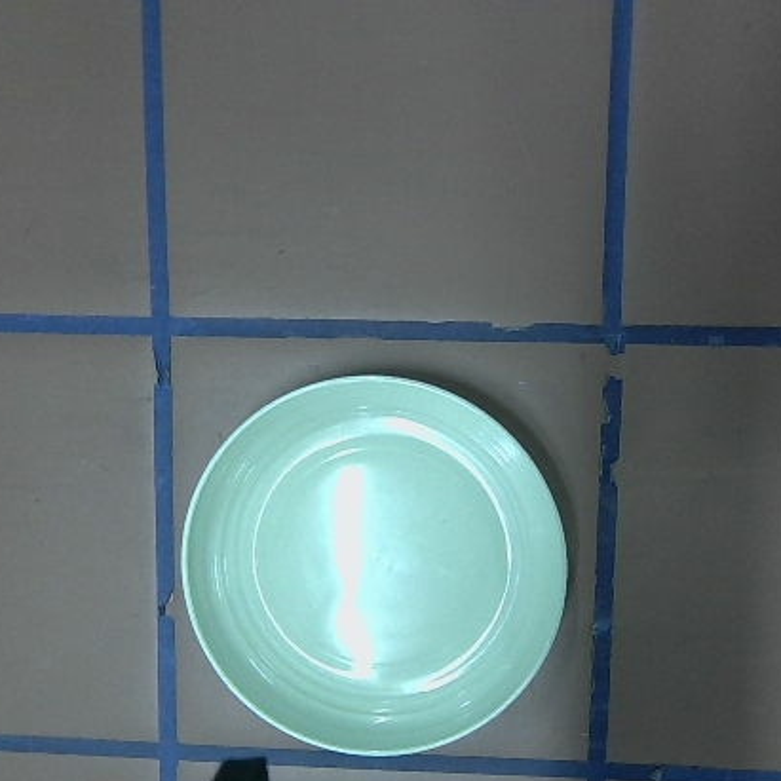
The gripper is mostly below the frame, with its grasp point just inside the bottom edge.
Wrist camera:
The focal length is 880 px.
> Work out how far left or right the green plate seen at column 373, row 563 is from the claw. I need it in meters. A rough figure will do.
Left 0.06 meters
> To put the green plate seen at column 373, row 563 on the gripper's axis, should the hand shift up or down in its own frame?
Down
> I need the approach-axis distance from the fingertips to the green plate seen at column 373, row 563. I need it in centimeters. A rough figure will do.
~32 centimeters
